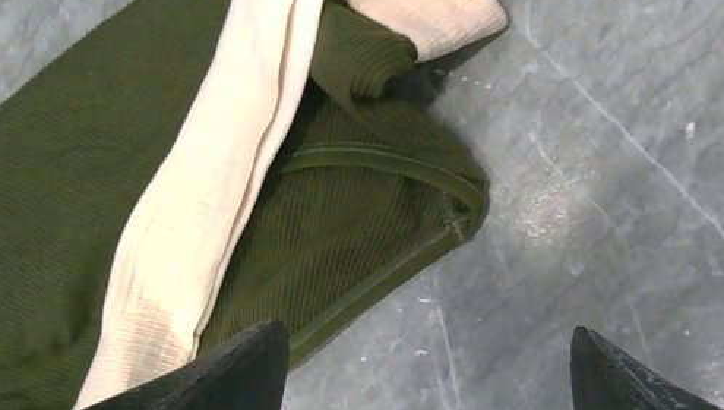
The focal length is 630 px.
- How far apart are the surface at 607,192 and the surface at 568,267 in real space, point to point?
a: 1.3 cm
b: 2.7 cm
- b
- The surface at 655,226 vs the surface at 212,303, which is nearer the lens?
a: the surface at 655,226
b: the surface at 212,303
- a
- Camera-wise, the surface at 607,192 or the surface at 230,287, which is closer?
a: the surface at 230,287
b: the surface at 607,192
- b
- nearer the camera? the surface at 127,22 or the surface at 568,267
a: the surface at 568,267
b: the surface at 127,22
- a
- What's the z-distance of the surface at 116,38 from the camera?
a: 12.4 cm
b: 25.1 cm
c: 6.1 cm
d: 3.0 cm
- b
